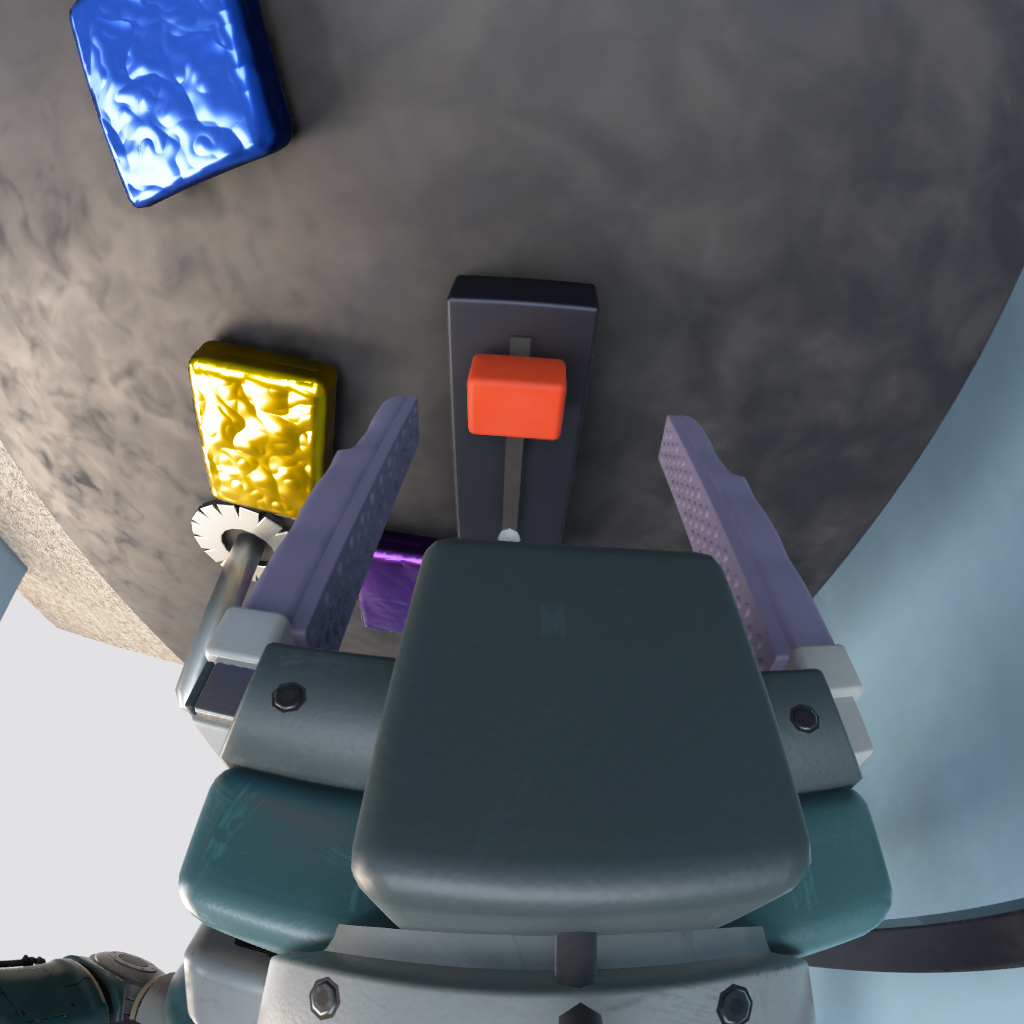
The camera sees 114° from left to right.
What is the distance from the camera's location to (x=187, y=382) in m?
0.249

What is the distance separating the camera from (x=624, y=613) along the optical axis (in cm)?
4.4

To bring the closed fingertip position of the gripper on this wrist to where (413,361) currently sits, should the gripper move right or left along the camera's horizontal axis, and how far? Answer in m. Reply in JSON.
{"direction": "left", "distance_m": 0.057}

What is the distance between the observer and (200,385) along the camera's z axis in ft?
0.720

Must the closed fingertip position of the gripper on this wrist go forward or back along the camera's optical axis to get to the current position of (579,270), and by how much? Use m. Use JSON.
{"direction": "forward", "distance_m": 0.032}

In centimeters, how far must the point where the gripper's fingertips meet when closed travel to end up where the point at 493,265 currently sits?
8.4

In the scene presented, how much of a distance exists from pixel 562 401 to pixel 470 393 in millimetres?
35

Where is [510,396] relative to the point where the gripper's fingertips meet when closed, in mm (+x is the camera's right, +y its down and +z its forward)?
(-10, -16, 26)

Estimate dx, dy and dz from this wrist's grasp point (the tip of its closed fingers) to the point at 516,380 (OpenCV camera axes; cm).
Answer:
(-0.8, -2.2, 2.3)

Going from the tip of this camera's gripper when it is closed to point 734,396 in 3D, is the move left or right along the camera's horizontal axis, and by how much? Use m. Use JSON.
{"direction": "right", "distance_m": 0.102}

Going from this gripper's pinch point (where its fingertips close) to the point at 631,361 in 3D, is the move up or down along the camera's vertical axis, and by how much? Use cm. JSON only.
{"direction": "up", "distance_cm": 4.3}

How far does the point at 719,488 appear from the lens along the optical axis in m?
0.123

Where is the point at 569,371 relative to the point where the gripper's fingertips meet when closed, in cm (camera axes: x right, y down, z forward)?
(1.4, -3.1, 4.2)

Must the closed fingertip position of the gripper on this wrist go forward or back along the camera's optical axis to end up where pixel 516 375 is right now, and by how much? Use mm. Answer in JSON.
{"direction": "forward", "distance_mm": 25}

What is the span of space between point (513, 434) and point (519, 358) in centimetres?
3.1

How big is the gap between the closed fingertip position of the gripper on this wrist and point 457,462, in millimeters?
94

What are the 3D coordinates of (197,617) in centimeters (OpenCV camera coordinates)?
(-34.3, 11.5, 48.1)

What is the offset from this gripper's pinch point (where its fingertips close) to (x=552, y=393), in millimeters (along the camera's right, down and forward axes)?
(6, -17, 24)

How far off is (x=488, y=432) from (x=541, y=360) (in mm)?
36

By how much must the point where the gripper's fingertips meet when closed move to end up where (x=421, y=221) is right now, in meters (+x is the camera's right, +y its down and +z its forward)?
(-0.047, -0.090, 0.018)
